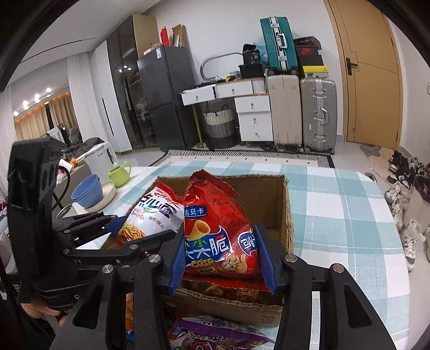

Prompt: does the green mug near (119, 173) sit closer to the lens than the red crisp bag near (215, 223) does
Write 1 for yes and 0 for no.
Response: 0

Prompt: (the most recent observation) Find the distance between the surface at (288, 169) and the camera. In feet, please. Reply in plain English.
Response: The depth at the surface at (288, 169) is 1.4 feet.

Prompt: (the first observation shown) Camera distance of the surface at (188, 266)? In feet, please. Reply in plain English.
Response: Measured from the camera, the surface at (188, 266) is 0.3 feet away.

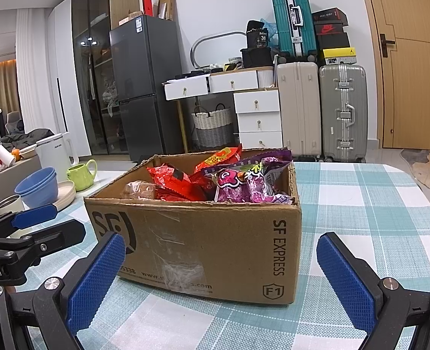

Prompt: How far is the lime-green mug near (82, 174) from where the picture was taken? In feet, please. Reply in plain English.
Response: The z-distance from the camera to the lime-green mug near (82, 174) is 2.7 feet.

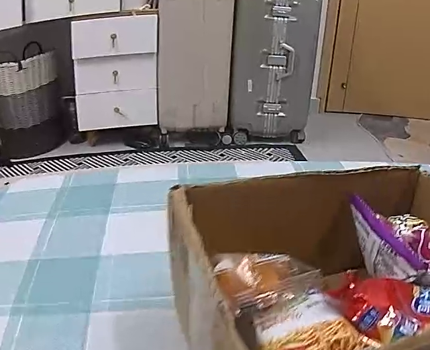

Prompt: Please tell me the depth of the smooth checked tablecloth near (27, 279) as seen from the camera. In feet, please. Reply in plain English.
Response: The depth at the smooth checked tablecloth near (27, 279) is 1.3 feet.

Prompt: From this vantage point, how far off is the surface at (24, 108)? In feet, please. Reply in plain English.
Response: The camera sees the surface at (24, 108) at a depth of 6.3 feet.

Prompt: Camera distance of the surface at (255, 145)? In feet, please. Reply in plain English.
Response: The range from the camera to the surface at (255, 145) is 6.8 feet.

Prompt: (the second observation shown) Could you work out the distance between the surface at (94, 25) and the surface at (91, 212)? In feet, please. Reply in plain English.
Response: A straight line from the surface at (94, 25) to the surface at (91, 212) would be 10.0 feet long.

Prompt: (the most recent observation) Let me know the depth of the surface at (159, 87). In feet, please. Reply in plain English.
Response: The depth at the surface at (159, 87) is 6.4 feet.

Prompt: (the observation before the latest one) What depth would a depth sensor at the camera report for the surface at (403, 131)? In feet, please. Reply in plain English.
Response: From the lens, the surface at (403, 131) is about 5.6 feet away.

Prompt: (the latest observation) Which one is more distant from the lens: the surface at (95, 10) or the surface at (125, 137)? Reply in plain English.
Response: Between the surface at (125, 137) and the surface at (95, 10), the one that lies farther from the camera is the surface at (125, 137).

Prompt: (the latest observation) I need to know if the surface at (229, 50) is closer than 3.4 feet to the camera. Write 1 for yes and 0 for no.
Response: 0

